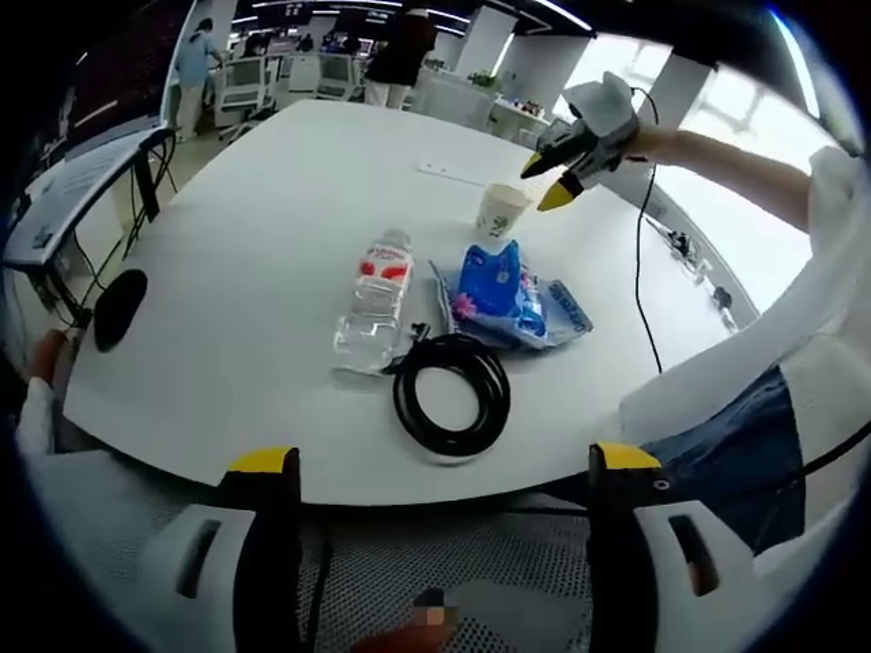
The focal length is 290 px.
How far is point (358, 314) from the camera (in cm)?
24.1
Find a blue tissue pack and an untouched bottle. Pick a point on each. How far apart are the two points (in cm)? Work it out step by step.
Blue tissue pack: pixel (494, 302), depth ≈ 31.2 cm
Untouched bottle: pixel (370, 329), depth ≈ 24.3 cm
Gap across the image ≈ 12.2 cm
Depth gap = 31.2 - 24.3 = 6.9 cm
Total distance = √(gap across the image² + depth gap²) = √(12.2² + 6.9²) = 14.0 cm
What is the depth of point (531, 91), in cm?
377.8
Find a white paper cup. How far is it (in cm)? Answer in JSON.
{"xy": [504, 203], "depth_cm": 37.7}
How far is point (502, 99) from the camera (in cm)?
285.9
